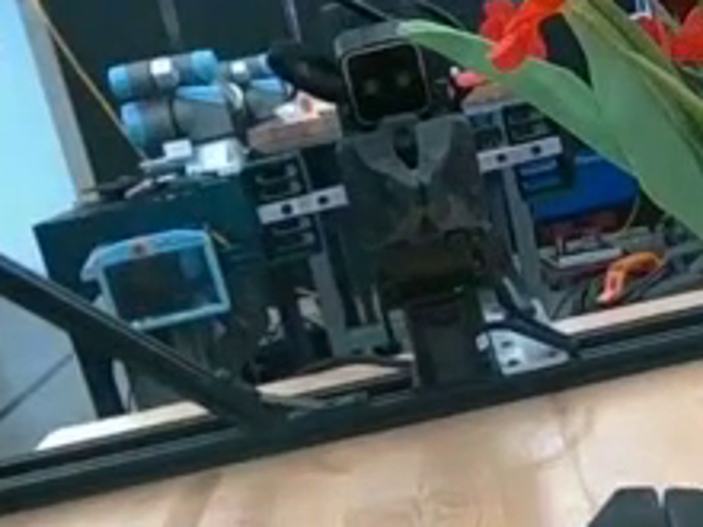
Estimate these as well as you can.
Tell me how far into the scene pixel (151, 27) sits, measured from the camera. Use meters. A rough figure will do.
~4.21 meters
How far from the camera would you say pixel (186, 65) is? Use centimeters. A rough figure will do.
~258 centimeters
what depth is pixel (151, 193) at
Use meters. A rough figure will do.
~2.60 meters
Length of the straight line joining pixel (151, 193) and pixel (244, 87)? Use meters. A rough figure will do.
~0.36 meters
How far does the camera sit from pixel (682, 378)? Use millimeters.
~694 millimeters
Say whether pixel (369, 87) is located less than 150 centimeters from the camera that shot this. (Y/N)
Y
